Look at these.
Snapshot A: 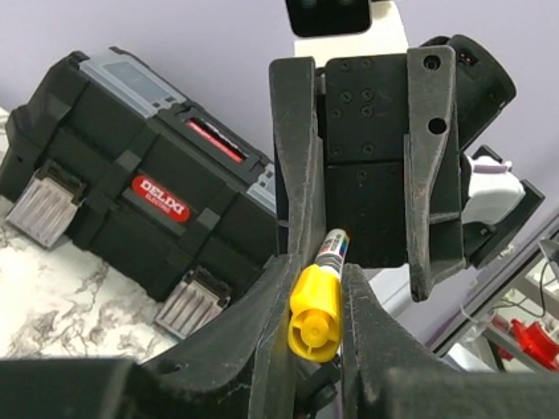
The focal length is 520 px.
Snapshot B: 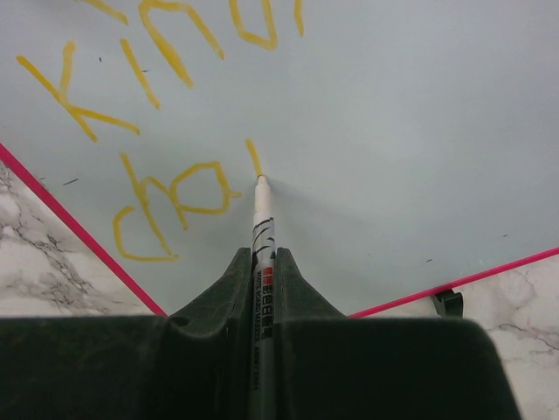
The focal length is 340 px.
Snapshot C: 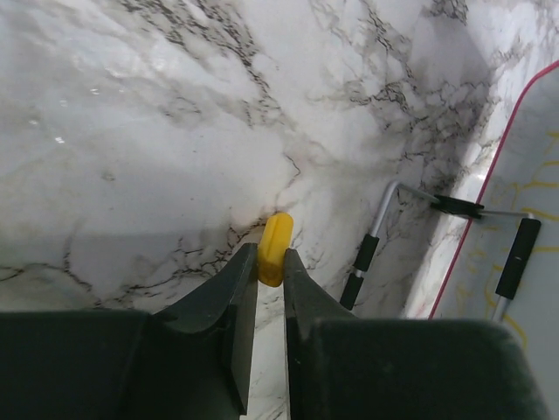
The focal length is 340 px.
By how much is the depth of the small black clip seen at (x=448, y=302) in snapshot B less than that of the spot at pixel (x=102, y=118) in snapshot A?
0.419 meters

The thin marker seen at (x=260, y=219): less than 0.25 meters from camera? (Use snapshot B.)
yes

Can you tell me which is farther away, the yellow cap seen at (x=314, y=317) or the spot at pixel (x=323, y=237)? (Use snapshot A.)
the spot at pixel (x=323, y=237)

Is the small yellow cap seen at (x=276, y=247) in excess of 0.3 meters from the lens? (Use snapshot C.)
no

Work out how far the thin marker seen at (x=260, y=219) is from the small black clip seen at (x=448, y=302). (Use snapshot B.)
0.159 meters

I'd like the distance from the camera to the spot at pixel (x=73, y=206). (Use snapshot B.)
0.182 meters

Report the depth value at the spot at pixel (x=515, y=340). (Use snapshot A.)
1.469 meters

